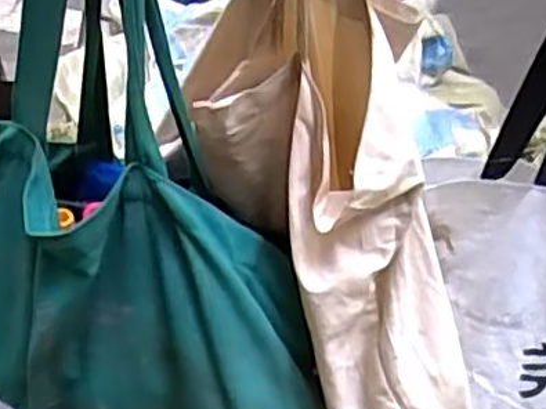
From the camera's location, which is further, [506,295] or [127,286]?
[506,295]

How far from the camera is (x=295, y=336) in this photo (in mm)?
738

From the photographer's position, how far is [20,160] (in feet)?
2.169

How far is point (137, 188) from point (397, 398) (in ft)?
0.885

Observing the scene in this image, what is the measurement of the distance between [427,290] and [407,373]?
68 millimetres

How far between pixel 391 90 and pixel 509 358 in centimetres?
30.6

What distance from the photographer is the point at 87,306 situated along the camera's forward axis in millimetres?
694

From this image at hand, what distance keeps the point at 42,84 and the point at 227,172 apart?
16.3 cm

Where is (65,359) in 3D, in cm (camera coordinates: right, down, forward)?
(-18.2, 13.6, 75.0)

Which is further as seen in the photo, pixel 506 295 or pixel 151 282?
pixel 506 295

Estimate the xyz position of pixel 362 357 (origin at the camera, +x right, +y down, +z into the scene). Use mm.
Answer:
(72, 123, 708)

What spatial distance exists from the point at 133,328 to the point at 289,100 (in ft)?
0.738

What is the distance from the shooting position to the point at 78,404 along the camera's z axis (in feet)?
2.550

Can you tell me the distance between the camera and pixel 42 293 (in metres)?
0.668

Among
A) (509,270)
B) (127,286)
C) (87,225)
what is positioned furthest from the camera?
(509,270)

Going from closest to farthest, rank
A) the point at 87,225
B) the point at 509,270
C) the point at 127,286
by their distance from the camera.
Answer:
the point at 87,225 < the point at 127,286 < the point at 509,270

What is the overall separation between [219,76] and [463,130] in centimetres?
53.0

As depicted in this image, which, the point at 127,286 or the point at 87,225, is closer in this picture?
the point at 87,225

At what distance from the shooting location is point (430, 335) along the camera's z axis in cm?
69.8

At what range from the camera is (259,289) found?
0.704 meters

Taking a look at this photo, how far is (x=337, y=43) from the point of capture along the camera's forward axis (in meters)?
0.642

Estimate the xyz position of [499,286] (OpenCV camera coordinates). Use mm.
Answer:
(193, 69, 749)

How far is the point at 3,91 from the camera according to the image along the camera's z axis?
747 mm
